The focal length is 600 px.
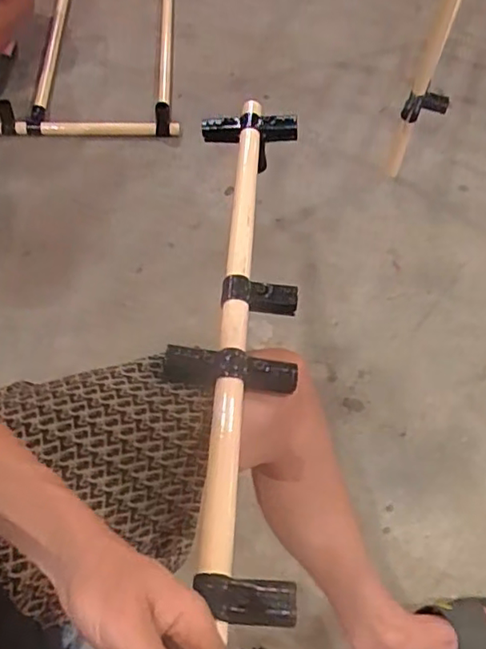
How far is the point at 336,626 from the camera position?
870mm

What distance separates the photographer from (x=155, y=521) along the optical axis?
542 millimetres

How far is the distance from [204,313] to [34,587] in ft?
2.349

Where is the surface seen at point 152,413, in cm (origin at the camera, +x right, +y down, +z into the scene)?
(-8.3, 8.1, 55.5)

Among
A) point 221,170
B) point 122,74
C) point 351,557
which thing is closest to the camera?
point 351,557

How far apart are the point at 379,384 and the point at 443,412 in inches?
4.75

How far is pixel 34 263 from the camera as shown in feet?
3.912

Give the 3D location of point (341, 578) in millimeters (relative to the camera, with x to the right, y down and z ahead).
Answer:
(118, 303, 726)

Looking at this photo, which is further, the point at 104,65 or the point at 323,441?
the point at 104,65

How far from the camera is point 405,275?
123.3 cm

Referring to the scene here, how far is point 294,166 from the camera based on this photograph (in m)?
1.323

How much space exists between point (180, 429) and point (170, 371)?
0.061m

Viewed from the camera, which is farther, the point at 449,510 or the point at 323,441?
the point at 449,510

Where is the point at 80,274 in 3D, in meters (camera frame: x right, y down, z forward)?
(-0.323, -0.100, 1.189)

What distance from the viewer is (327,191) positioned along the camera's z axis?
51.97 inches

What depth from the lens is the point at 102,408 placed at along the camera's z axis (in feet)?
1.771

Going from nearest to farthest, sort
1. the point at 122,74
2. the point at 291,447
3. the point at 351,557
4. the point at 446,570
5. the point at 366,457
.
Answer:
the point at 291,447, the point at 351,557, the point at 446,570, the point at 366,457, the point at 122,74

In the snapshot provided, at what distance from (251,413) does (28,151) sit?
1.004m

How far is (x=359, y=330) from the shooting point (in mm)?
1153

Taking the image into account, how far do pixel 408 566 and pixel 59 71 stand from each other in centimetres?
132.8

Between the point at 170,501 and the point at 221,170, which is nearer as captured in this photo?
the point at 170,501

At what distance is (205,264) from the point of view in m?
1.207

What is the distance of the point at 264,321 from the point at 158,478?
2.113 ft
